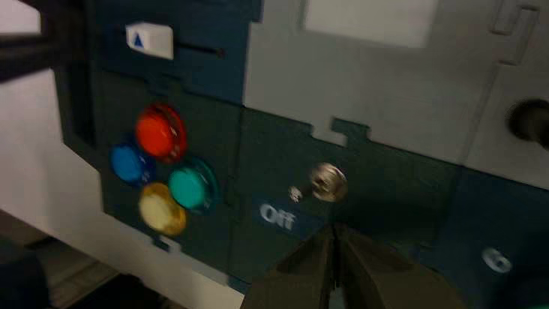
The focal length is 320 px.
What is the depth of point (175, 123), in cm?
16.7
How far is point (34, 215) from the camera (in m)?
0.450
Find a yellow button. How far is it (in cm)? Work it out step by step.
Position in the image: (162, 213)
Edges: (144, 188), (177, 233)
Apparent size = √((177 - 144)² + (233 - 188)²) = 56 px
Actual size ≈ 3.4 cm
Depth = focal length · actual size / apparent size = 320 · 3.4 / 56 = 19.4 cm
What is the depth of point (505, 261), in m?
0.121
